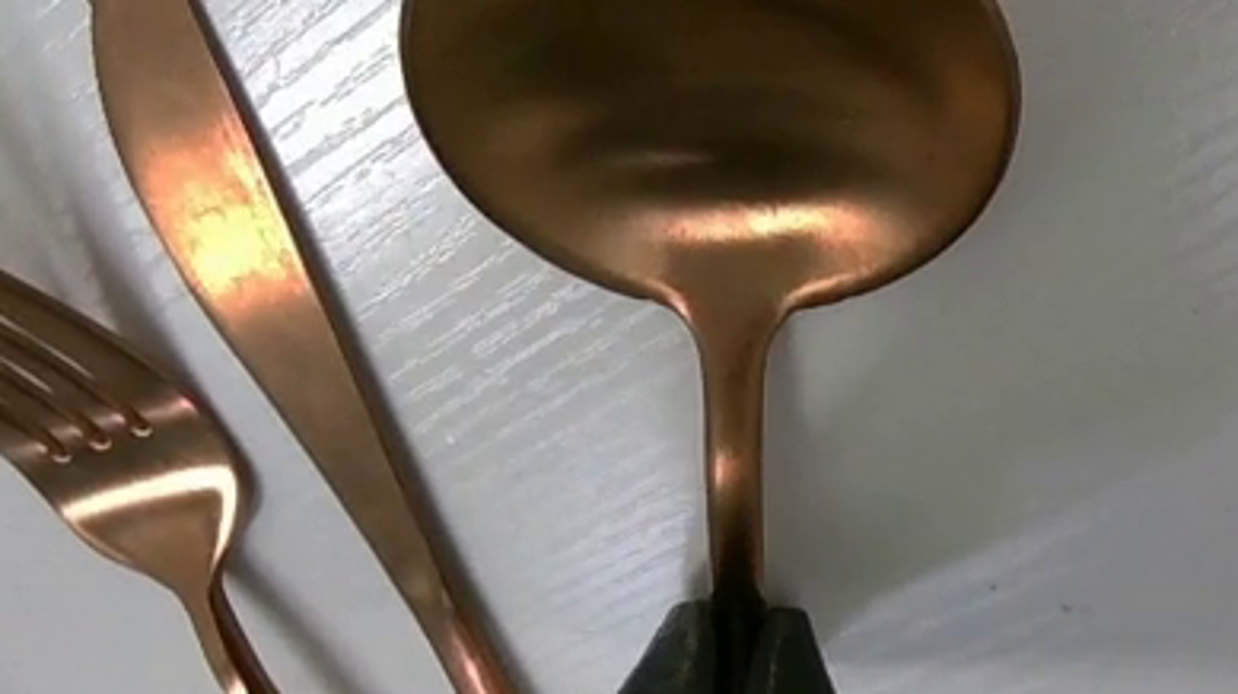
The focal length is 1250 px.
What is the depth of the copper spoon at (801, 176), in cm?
11.2
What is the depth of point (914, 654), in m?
0.150
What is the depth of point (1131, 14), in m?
0.106
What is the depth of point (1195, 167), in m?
0.113
